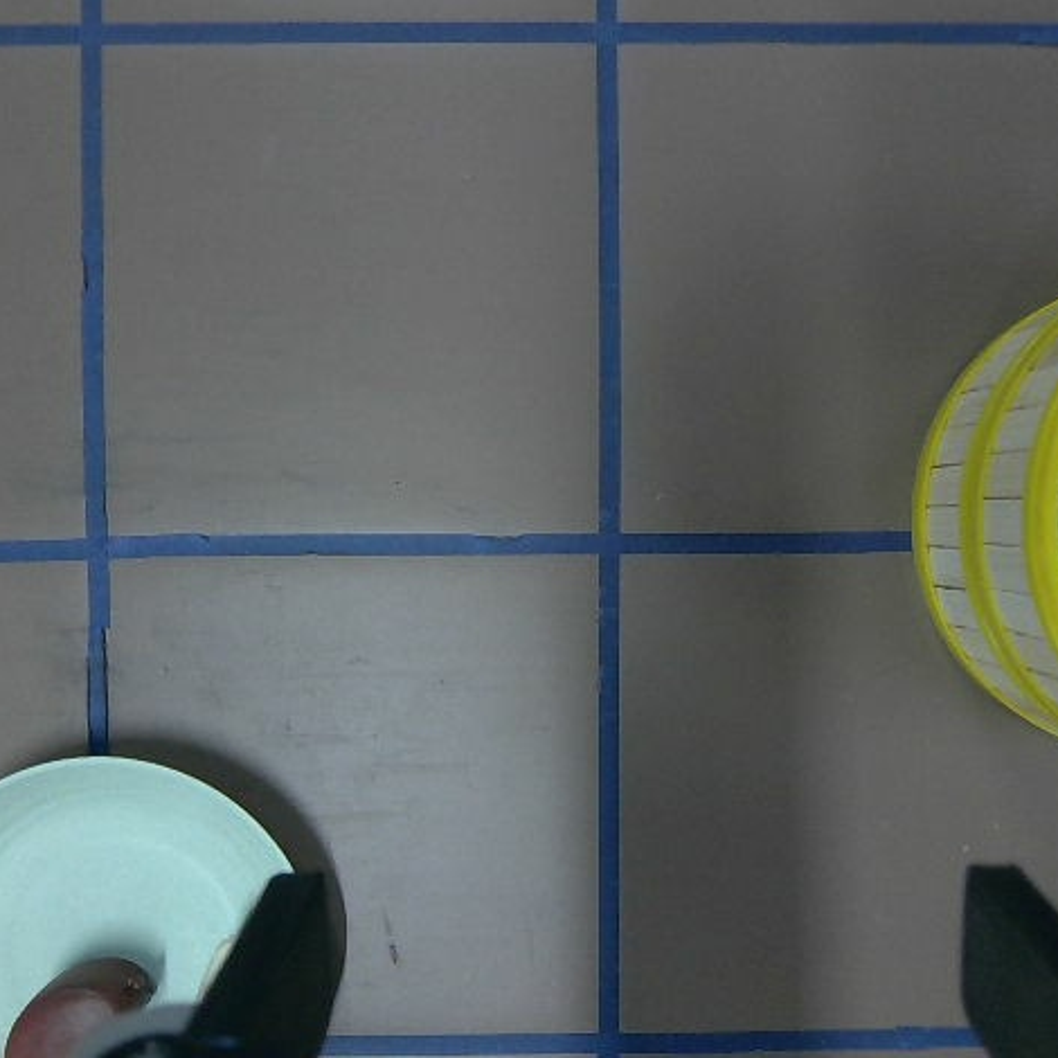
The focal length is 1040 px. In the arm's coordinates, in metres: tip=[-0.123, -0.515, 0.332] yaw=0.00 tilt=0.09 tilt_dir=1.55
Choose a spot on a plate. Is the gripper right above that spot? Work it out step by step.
Plate: at (34, 879)
Where the gripper would land: (583, 634)
Error right in the picture ≈ -0.261 m
Error up in the picture ≈ -0.111 m
Picture right, in the arm's axes = (cos(yaw), sin(yaw)) = (cos(0.00), sin(0.00)) = (1.000, 0.000)
Picture up, in the arm's axes = (-sin(yaw), cos(yaw)) = (0.000, 1.000)
Move = error right × picture right + error up × picture up = -0.261 × (1.000, 0.000) + (-0.111) × (0.000, 1.000) = (-0.261, -0.111) m
New position = tip + move = (-0.123, -0.515) + (-0.261, -0.111) = (-0.384, -0.626) m
Distance to move = √((-0.261)² + (-0.111)²) = 0.284 m
Lined up (within 0.02 m)? 0.284 ≥ 0.02, so no
